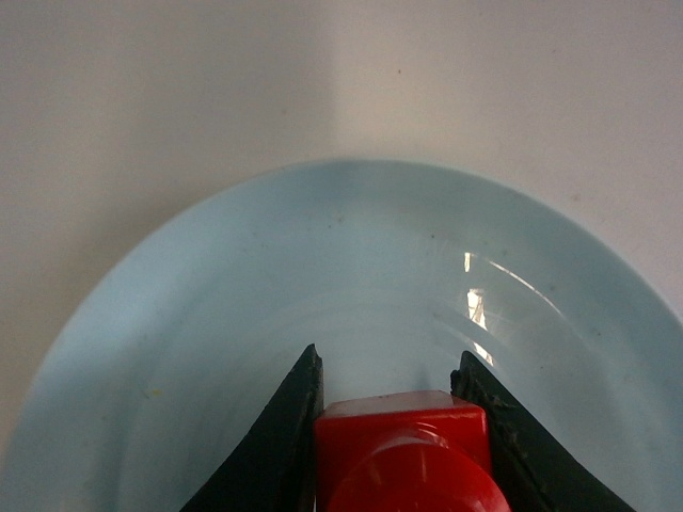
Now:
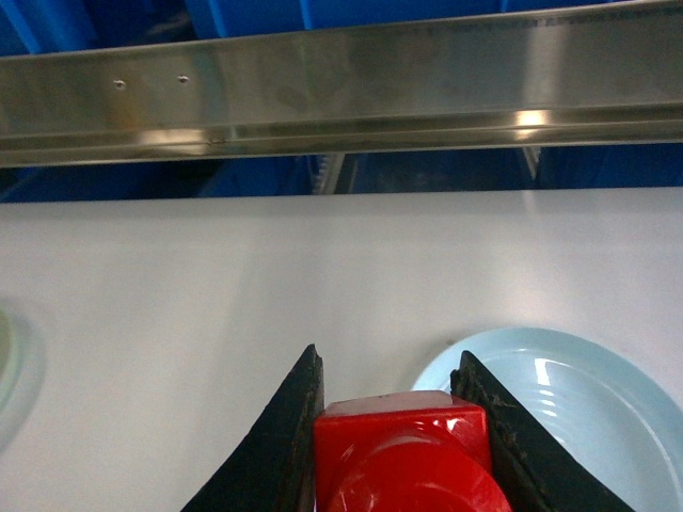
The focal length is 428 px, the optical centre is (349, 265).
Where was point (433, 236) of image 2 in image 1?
out of view
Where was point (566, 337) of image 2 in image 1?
[455, 171]
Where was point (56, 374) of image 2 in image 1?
out of view
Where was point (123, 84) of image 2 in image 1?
out of view
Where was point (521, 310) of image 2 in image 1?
[376, 119]
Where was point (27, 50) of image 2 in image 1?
out of view
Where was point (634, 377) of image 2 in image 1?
[595, 255]
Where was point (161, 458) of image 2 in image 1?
out of view
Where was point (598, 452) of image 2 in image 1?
hidden
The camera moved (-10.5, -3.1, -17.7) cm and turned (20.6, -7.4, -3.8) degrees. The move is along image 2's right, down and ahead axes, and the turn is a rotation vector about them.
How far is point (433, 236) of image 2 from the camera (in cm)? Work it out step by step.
In image 1: out of view, so can't triangulate
Depth by eye ≈ 40.5 cm
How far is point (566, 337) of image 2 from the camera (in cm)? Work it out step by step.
In image 1: (455, 171)
Lens distortion: small
Corrected for the turn = (455, 171) rotated by (-20.6, 7.4, 3.8) degrees = (516, 336)
Parallax in x = 516 − 566 = -50 px
Pixels from centre = 516 − 349 = 167 px
Depth = (focal length × move right − pixels from centre × move ahead) / parallax = (428 × (-10.5) − 167 × (-17.7)) / (-50) = (-4494 − (-2955.9)) / (-50) = -1538.1 / (-50) = 30.8 cm
